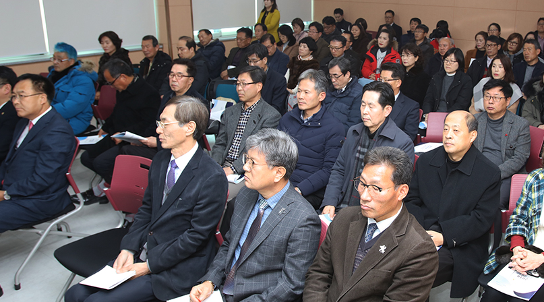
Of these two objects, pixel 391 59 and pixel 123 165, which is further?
pixel 391 59

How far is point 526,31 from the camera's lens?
30.5 ft

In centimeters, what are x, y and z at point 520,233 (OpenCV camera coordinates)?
(142, 47, 259)

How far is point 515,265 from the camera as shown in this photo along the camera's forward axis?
242 cm

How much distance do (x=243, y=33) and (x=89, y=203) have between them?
12.8ft

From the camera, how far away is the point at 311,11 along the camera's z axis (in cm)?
1285

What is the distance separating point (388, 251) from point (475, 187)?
99 cm

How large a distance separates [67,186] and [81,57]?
17.8 feet

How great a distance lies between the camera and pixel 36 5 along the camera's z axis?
7774 millimetres

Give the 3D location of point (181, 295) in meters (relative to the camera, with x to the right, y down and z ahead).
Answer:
(-0.48, 0.77, 2.50)

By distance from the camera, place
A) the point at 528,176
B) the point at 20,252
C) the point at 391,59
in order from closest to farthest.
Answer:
the point at 528,176 < the point at 20,252 < the point at 391,59

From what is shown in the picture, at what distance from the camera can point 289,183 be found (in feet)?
7.83

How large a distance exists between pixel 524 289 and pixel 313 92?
1952mm

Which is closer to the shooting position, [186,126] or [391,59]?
[186,126]

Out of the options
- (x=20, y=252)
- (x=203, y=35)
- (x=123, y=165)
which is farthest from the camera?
(x=203, y=35)

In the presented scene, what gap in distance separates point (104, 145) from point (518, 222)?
3.70 meters

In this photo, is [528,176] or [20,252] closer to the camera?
[528,176]

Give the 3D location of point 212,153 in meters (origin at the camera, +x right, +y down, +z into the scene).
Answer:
(-0.51, 0.02, 4.05)

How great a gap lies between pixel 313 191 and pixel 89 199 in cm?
256

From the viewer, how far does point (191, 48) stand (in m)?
6.98

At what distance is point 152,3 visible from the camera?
9.35m

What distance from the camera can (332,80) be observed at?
4289 millimetres

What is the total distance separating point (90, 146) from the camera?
4.75m
